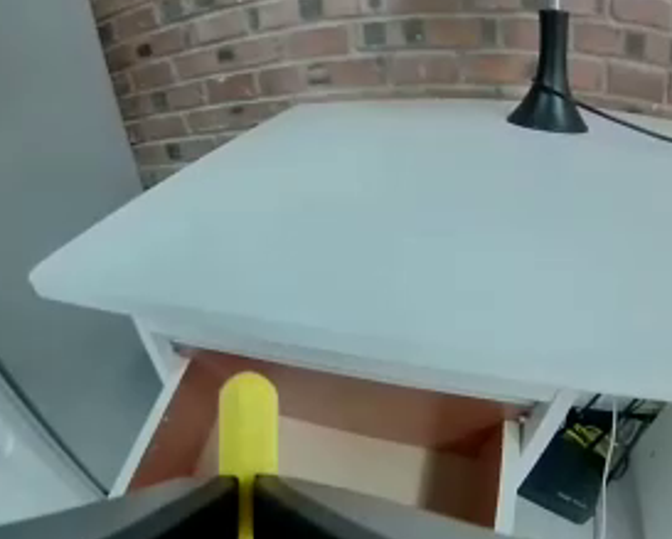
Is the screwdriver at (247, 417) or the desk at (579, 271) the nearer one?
The screwdriver
